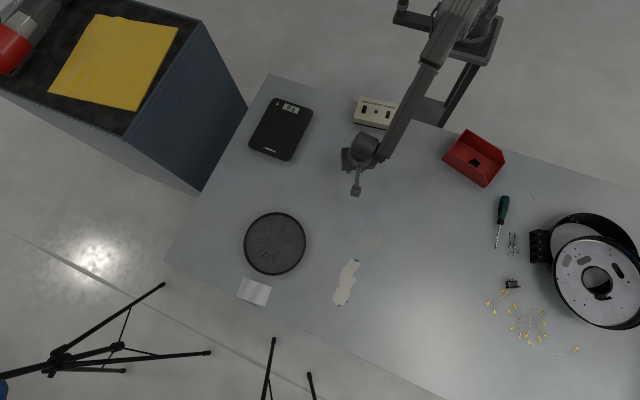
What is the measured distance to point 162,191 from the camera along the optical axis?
184.6cm

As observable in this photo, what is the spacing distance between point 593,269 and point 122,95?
1.48m

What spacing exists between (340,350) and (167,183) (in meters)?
1.27

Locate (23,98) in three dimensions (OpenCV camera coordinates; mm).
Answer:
(-918, -314, 902)

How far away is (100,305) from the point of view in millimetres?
1666

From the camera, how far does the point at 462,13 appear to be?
1.845 ft

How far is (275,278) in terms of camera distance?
900 mm

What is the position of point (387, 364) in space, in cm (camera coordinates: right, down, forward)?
(18.7, 45.6, 80.8)

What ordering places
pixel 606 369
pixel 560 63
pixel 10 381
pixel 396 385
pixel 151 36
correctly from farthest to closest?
1. pixel 560 63
2. pixel 10 381
3. pixel 396 385
4. pixel 151 36
5. pixel 606 369

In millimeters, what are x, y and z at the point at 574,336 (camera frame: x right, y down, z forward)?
(693, 372, 794)

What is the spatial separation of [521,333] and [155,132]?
1236mm

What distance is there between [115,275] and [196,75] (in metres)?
1.36

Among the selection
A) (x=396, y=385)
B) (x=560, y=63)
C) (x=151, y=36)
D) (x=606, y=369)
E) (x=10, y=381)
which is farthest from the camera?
(x=560, y=63)

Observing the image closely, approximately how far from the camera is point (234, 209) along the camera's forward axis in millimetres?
976

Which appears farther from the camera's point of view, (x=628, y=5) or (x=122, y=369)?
(x=628, y=5)

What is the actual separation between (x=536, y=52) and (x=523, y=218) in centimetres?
167.4

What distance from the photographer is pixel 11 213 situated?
74.15 inches

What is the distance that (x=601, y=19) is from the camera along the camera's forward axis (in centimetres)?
196.9

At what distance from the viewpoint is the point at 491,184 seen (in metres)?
0.93

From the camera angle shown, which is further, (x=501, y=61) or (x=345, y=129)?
(x=501, y=61)

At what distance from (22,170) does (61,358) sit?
1.68m

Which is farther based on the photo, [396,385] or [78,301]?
[78,301]

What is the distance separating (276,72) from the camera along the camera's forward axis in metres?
2.05
